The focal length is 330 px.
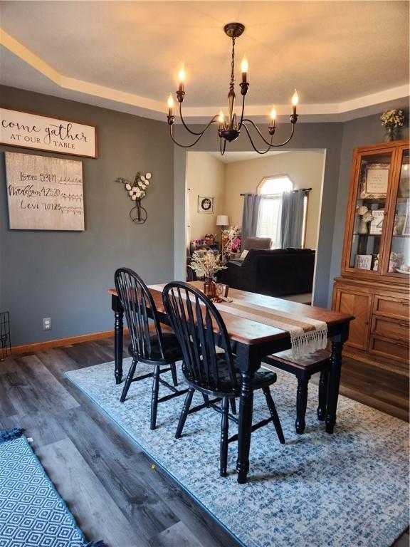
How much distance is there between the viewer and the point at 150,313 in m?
2.12

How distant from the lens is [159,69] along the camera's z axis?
2715mm

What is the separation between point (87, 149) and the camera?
3389mm

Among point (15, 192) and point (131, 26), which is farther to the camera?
point (15, 192)

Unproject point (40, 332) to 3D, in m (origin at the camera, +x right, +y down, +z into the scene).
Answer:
(-1.67, 0.59, 3.34)

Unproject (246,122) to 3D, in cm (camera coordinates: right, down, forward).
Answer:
(48, -173, 380)

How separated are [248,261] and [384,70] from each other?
361 centimetres

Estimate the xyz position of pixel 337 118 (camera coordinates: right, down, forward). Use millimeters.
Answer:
(1438, -1677, 3576)

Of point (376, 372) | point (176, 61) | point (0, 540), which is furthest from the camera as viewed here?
point (376, 372)

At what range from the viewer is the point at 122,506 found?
1.53 m

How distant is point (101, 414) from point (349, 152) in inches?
139

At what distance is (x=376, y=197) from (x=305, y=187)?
14.9ft

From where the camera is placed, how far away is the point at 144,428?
2111 mm

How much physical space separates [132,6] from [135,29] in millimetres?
245

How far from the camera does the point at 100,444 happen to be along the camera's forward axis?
1.96 m

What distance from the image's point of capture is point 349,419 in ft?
7.52

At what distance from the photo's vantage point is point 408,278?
302cm

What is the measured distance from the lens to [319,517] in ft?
4.89

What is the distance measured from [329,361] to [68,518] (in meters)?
1.58

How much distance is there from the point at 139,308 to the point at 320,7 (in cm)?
205

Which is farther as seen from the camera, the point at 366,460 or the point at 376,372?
the point at 376,372

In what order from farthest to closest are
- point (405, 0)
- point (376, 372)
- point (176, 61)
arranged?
point (376, 372), point (176, 61), point (405, 0)

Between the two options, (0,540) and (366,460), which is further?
(366,460)
